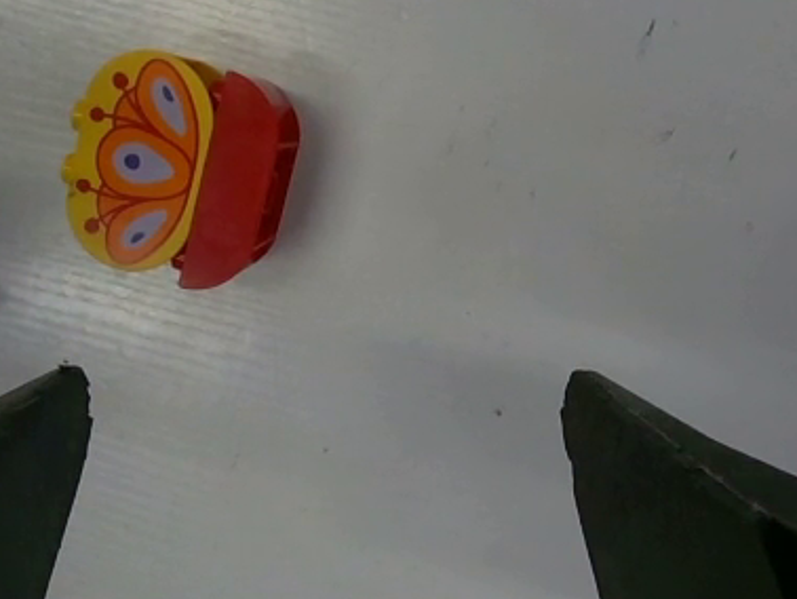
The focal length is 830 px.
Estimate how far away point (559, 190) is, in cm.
25.3
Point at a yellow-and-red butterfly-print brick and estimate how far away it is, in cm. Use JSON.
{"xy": [178, 171], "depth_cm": 23.5}
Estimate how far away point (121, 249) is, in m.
0.241
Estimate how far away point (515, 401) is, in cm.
26.8
